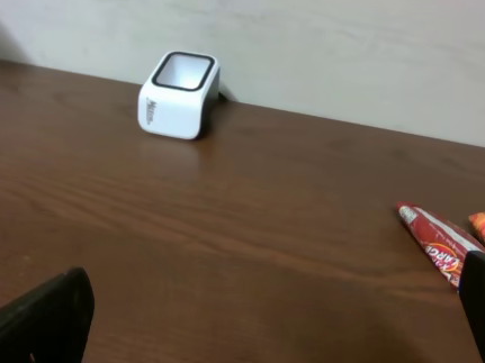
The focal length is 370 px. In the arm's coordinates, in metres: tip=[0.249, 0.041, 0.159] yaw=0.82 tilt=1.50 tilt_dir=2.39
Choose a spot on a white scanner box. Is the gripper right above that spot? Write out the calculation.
White scanner box: pixel (178, 92)
Where the gripper would land: below the picture
Error right in the picture ~ -0.112 m
Error up in the picture ~ 0.394 m
Picture right, in the arm's axes = (cos(yaw), sin(yaw)) = (cos(0.82), sin(0.82)) = (0.682, 0.731)
Picture up, in the arm's axes = (-sin(yaw), cos(yaw)) = (-0.731, 0.682)
Move = error right * picture right + error up * picture up = -0.112 * (0.682, 0.731) + 0.394 * (-0.731, 0.682) = (-0.364, 0.187) m
Goal = tip + move = (0.249, 0.041) + (-0.364, 0.187) = (-0.115, 0.228) m
Length of the move = sqrt((-0.364)**2 + 0.187**2) = 0.409 m
Lined up (within 0.02 m)? 0.409 >= 0.02, so no
